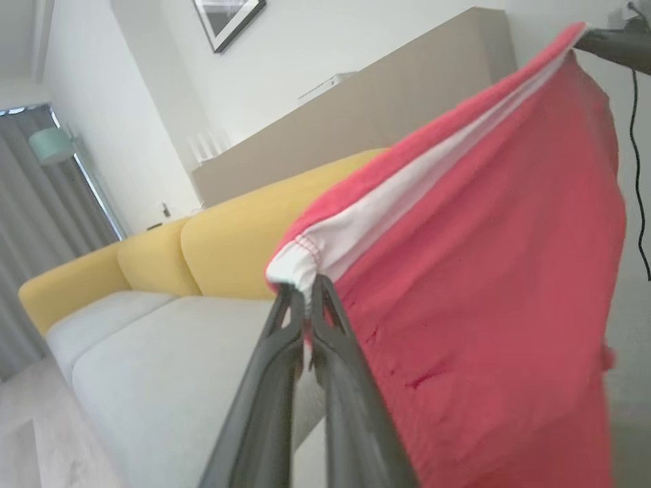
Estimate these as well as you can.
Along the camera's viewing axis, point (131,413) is 0.68 m out.
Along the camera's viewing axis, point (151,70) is 1.72 m out.
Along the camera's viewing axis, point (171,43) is 1.81 m out.
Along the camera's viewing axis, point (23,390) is 2.03 m out.
